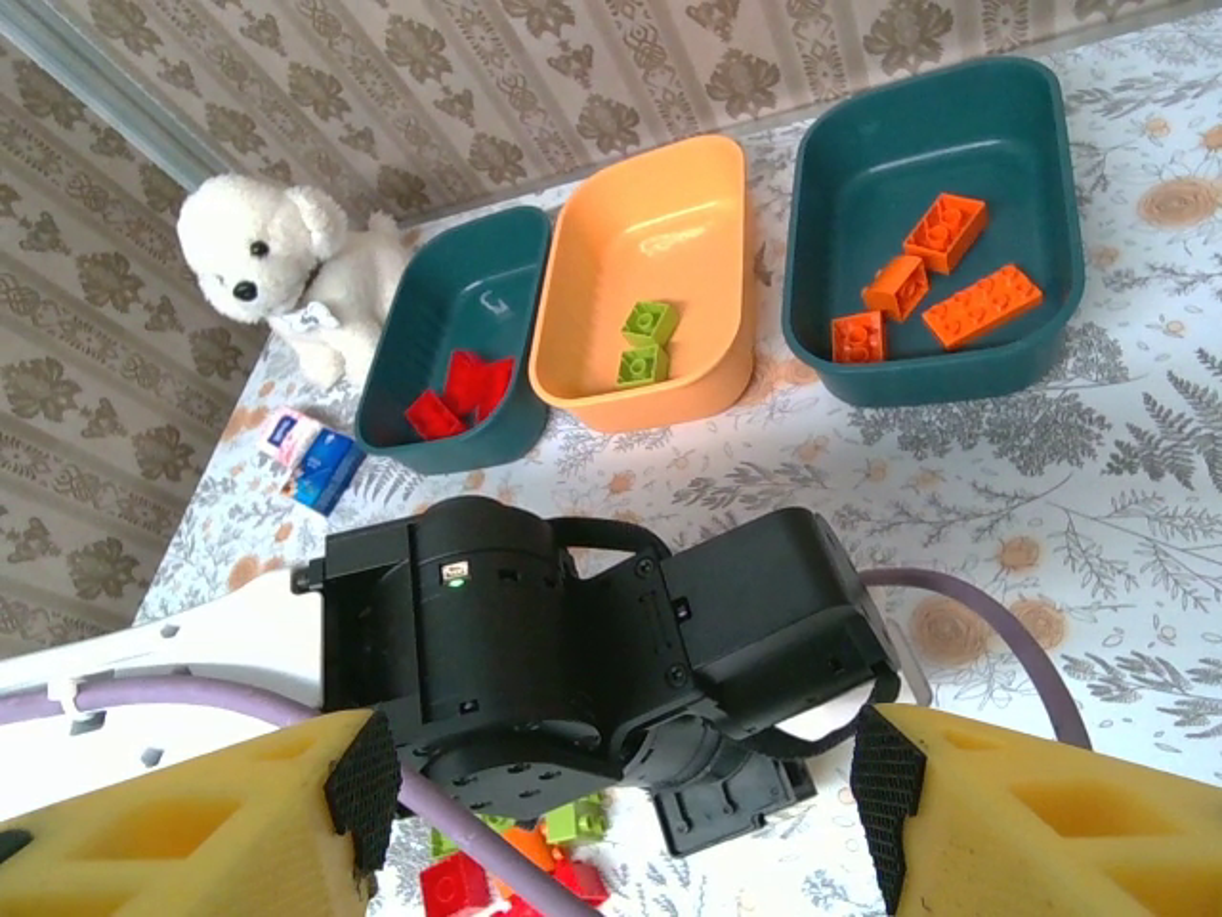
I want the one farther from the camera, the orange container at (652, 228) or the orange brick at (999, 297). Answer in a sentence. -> Given the orange container at (652, 228) and the orange brick at (999, 297), the farther one from the lens is the orange container.
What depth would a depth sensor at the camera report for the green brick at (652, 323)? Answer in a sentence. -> The distance from the camera to the green brick at (652, 323) is 57.6 cm.
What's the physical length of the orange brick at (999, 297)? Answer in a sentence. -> At its longest, the orange brick at (999, 297) measures roughly 6.5 cm.
